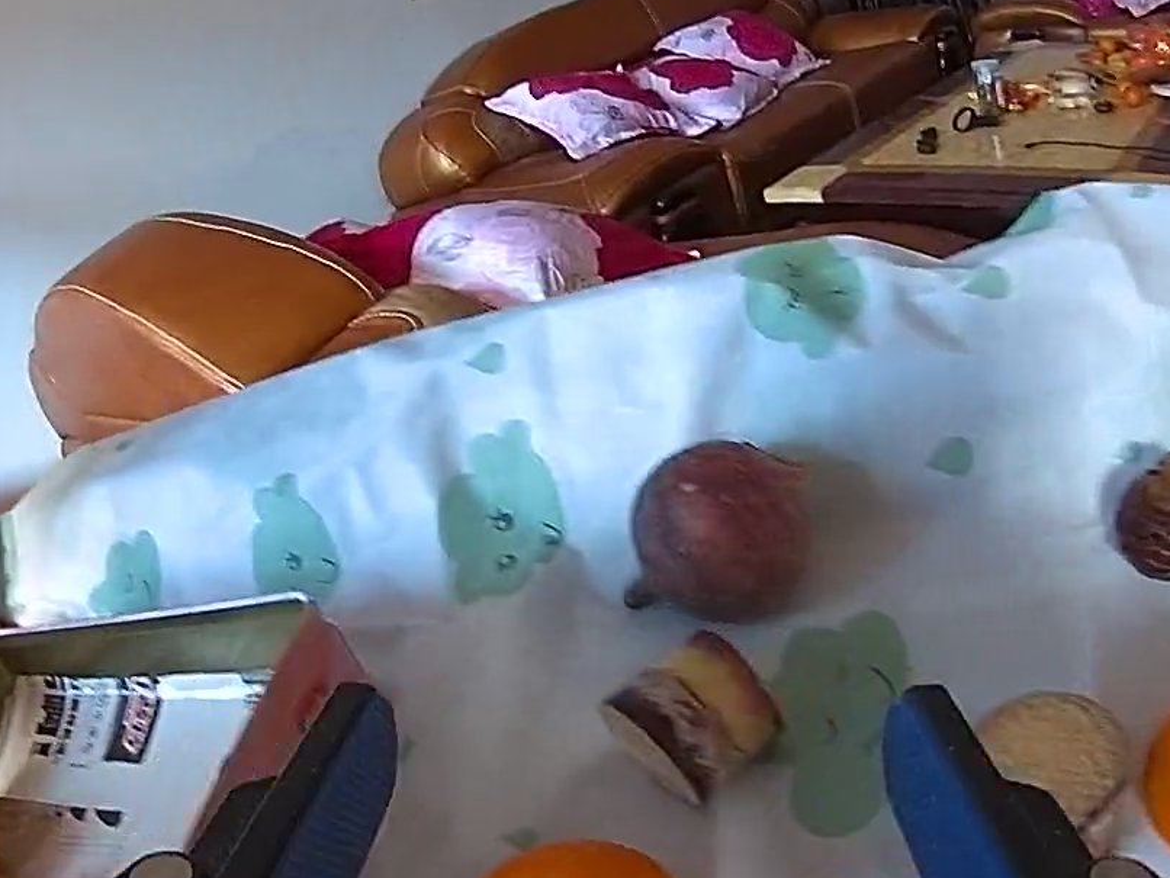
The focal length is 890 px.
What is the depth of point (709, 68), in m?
2.572
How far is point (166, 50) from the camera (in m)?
2.016
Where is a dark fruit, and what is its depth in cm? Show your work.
Location: (716, 517)
Edges: (632, 525), (809, 537)
Size in pixels = √((809 - 632)² + (537 - 525)²) = 177 px
True size ≈ 4.7 cm
Distance = focal length × true size / size in pixels = 890 × 4.7 / 177 = 23.6 cm
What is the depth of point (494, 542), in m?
0.297
